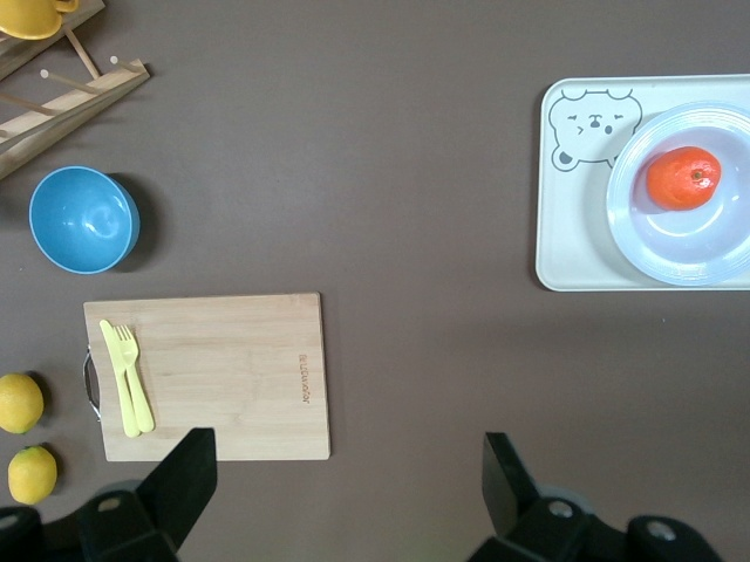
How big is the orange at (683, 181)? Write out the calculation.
Actual span ≈ 7.3 cm
Opposite edges: (683, 148), (683, 210)
Span in the image = 210 - 148 = 62 px
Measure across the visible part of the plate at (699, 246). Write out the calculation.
Actual span ≈ 22.3 cm
Opposite edges: (677, 107), (677, 285)
Span in the image = 285 - 107 = 178 px
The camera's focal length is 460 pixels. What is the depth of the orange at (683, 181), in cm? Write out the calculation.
Depth = focal length * actual span / span in the image = 460 * 7.3 / 62 = 54.2 cm
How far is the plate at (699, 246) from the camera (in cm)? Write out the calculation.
Depth = focal length * actual span / span in the image = 460 * 22.3 / 178 = 57.6 cm
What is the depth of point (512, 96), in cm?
57.2
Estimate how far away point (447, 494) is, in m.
0.654
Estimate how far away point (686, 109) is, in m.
0.557
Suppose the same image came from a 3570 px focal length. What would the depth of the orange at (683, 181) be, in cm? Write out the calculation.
Depth = focal length * actual span / span in the image = 3570 * 7.3 / 62 = 420.3 cm
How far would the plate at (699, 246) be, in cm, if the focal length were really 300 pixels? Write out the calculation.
Depth = focal length * actual span / span in the image = 300 * 22.3 / 178 = 37.6 cm
